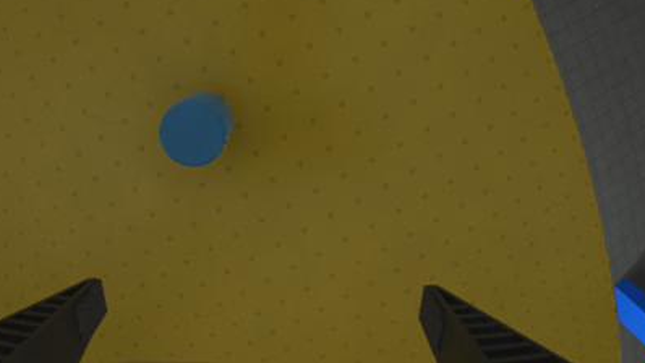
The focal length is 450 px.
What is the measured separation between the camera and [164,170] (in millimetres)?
197

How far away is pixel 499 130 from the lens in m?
0.206

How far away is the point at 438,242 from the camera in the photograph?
0.222 meters

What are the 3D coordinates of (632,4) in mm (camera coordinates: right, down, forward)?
(908, -516, 1028)

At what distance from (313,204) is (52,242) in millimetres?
137

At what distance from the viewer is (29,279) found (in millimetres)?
207

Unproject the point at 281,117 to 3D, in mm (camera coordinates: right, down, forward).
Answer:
(-18, -28, 195)

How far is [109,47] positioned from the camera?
17.7 cm

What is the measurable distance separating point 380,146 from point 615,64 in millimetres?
1240

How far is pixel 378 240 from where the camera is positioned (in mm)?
218

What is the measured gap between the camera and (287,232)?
21.2 centimetres

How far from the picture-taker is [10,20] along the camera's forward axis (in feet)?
0.547

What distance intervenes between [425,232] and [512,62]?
0.307 ft

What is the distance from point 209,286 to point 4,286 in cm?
12.5
